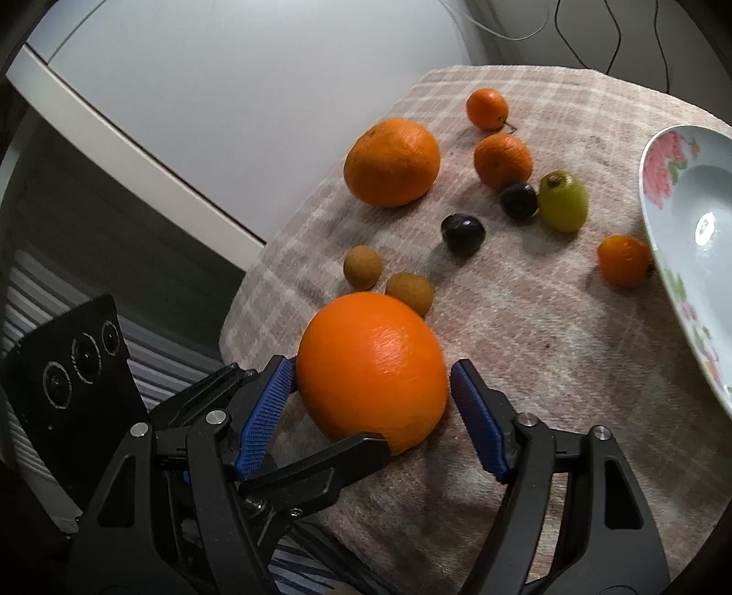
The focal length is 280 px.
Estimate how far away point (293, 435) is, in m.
0.164
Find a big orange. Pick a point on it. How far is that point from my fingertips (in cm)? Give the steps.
Where the fingertips would meet: pixel (370, 367), depth ~ 12.9 cm
Big orange: pixel (373, 361), depth ~ 9.4 cm
Ahead = object depth - fingertip depth = 9.4 - 12.9 = -3.5 cm
Right of the fingertips ~ 0.1 cm
Down from the fingertips ~ -1.2 cm
Total distance = sqrt(ahead**2 + right**2 + down**2) = sqrt((-3.5)**2 + 0.1**2 + (-1.2)**2) = 3.7 cm
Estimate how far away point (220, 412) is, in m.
0.073
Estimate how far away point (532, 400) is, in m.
0.101
